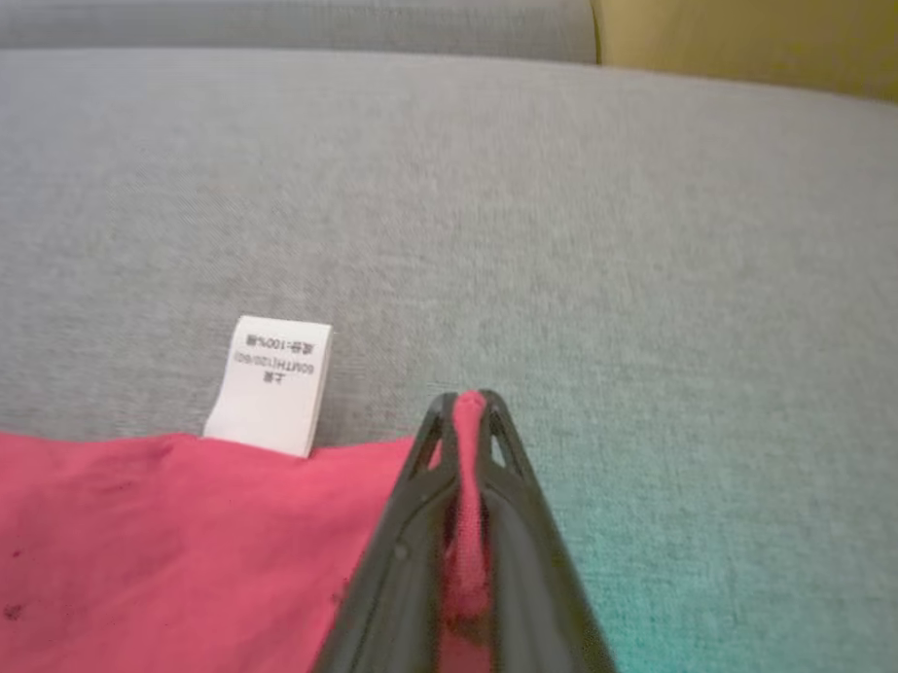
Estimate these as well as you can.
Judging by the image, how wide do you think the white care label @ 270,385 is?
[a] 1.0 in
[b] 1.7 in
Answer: a
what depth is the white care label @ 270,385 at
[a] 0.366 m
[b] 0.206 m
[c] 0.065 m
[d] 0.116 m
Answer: d
